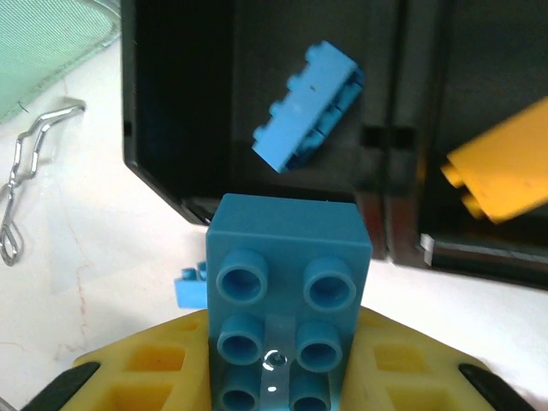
Input: Looking at this photo, what's the depth of pixel column 393, row 66 (inches)?
Output: Maybe 4.0 inches.
Input: Looking at this photo, what's the depth of the blue studded plastic brick seen at column 288, row 257 (inches)?
Output: Maybe 2.5 inches.
Input: Looking at this photo, what's the depth of pixel column 503, row 226 (inches)?
Output: Maybe 5.4 inches.
Input: Looking at this photo, what's the depth of pixel column 360, row 211 (inches)?
Output: Maybe 5.0 inches.
Input: Looking at this photo, what's the depth of pixel column 431, row 234 (inches)?
Output: Maybe 5.3 inches.
Input: Looking at this photo, what's the depth of pixel column 376, row 15 (inches)?
Output: Maybe 4.0 inches.
Input: Which lies at the greater depth: pixel column 518, row 353 or pixel column 314, row 205?
Output: Pixel column 518, row 353 is deeper.
Input: The blue studded plastic brick seen at column 288, row 257 to pixel column 360, row 211, how far (inches)?
Output: Looks like 2.7 inches.
